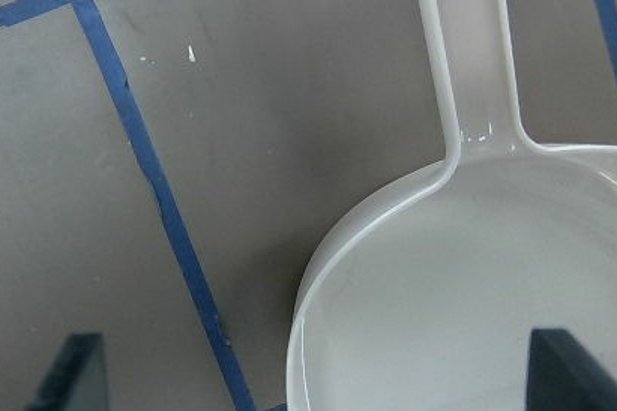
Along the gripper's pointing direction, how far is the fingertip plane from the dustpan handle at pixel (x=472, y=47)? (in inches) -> 5.2 inches
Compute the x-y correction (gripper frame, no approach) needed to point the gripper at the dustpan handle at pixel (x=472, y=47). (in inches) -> 2.6 inches to the right and 2.4 inches up
